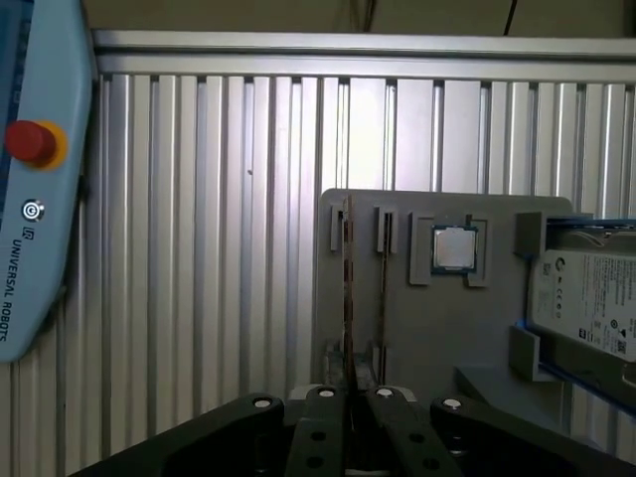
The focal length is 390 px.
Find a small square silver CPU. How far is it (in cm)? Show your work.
Position in the image: (453, 242)
Opposite edges: (454, 227), (454, 272)
Span in pixels = 272 − 227 = 45 px
Physical span ≈ 3.6 cm
Distance = focal length × physical span ÷ span in pixels = 390 × 3.6 ÷ 45 = 31.2 cm
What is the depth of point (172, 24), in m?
0.35
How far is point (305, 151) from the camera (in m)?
0.33
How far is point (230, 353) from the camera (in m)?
0.33
